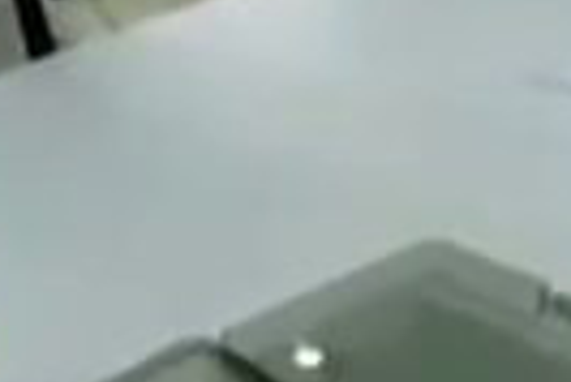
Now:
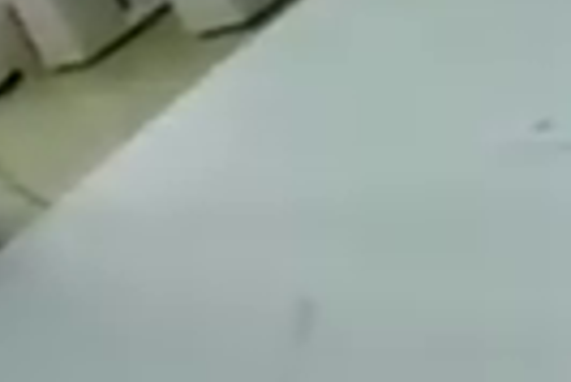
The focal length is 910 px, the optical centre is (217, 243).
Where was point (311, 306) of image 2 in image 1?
[287, 139]
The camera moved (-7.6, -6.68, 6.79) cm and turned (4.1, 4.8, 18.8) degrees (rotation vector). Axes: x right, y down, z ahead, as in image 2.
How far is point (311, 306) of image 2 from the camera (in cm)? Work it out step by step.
In image 1: (287, 139)
Lens distortion: small
Without the rotation = (287, 139) rotated by (-4.1, -4.8, -18.8) degrees = (185, 199)
Parallax in x = 185 - 311 = -126 px
Pixels from centre = 185 - 217 = -32 px
Depth = (focal length · move right - pixels from centre · move ahead) / parallax = (910 · (-7.6) - (-32) · 6.79) / (-126) = (-6916 - (-217.28)) / (-126) = -6698.72 / (-126) = 53.2 cm
